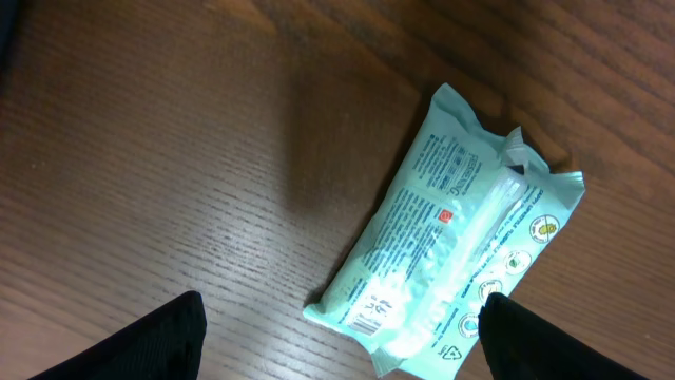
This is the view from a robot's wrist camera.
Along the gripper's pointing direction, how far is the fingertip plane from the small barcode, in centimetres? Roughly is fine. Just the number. 5
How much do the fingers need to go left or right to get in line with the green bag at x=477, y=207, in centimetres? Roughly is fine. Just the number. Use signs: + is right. 6
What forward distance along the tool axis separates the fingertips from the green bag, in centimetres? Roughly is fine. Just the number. 6
